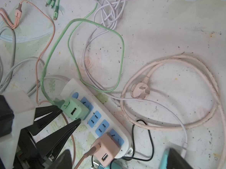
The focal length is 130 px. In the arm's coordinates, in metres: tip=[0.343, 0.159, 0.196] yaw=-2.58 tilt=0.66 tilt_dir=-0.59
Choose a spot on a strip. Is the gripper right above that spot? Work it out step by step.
Strip: at (113, 118)
Going straight down, the gripper lands at: (144, 119)
Error right in the image ≈ -0.061 m
Error up in the image ≈ 0.002 m
Image right, in the arm's axes = (cos(yaw), sin(yaw)) = (cos(-2.58), sin(-2.58)) = (-0.846, -0.533)
Image up, in the arm's axes = (-sin(yaw), cos(yaw)) = (0.533, -0.846)
Move = error right * image right + error up * image up = -0.061 * (-0.846, -0.533) + 0.002 * (0.533, -0.846) = (0.053, 0.031) m
Target = tip + move = (0.343, 0.159) + (0.053, 0.031) = (0.396, 0.190) m
Distance to move = sqrt(0.053^2 + 0.031^2) = 0.061 m
Lined up (within 0.02 m)? 0.061 >= 0.02, so no
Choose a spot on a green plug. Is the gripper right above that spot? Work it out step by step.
Green plug: at (75, 109)
Going straight down, the gripper lands at: (144, 119)
Error right in the image ≈ -0.114 m
Error up in the image ≈ 0.023 m
Image right, in the arm's axes = (cos(yaw), sin(yaw)) = (cos(-2.58), sin(-2.58)) = (-0.846, -0.533)
Image up, in the arm's axes = (-sin(yaw), cos(yaw)) = (0.533, -0.846)
Move = error right * image right + error up * image up = -0.114 * (-0.846, -0.533) + 0.023 * (0.533, -0.846) = (0.109, 0.041) m
Target = tip + move = (0.343, 0.159) + (0.109, 0.041) = (0.452, 0.200) m
Distance to move = sqrt(0.109^2 + 0.041^2) = 0.116 m
Lined up (within 0.02 m)? 0.116 >= 0.02, so no
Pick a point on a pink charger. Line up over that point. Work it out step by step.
Pink charger: at (106, 150)
Going straight down, the gripper lands at: (144, 119)
Error right in the image ≈ -0.057 m
Error up in the image ≈ -0.040 m
Image right, in the arm's axes = (cos(yaw), sin(yaw)) = (cos(-2.58), sin(-2.58)) = (-0.846, -0.533)
Image up, in the arm's axes = (-sin(yaw), cos(yaw)) = (0.533, -0.846)
Move = error right * image right + error up * image up = -0.057 * (-0.846, -0.533) + (-0.040) * (0.533, -0.846) = (0.027, 0.064) m
Target = tip + move = (0.343, 0.159) + (0.027, 0.064) = (0.370, 0.223) m
Distance to move = sqrt(0.027^2 + 0.064^2) = 0.069 m
Lined up before the move (within 0.02 m)? 0.069 >= 0.02, so no
